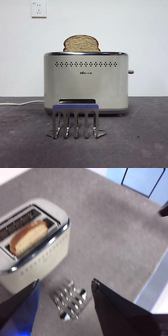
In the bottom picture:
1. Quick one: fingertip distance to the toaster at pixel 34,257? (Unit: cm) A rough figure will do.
26 centimetres.
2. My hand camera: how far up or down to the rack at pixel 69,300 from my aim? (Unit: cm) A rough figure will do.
Down 25 centimetres.
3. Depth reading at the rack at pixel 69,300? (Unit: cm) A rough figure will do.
51 centimetres.
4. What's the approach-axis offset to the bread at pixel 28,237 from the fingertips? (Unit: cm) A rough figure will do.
24 centimetres.
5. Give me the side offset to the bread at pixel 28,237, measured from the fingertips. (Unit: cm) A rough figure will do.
Left 9 centimetres.
